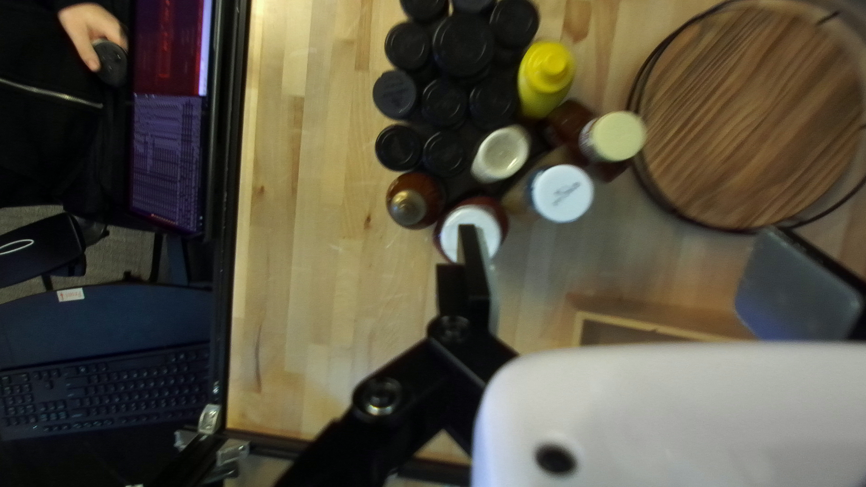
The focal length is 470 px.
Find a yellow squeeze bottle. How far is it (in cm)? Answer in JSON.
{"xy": [545, 73], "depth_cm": 38.5}
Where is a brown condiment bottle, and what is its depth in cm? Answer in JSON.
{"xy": [416, 193], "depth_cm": 40.8}
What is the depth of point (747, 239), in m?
0.531
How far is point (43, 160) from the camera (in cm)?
79.2
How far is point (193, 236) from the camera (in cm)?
58.3
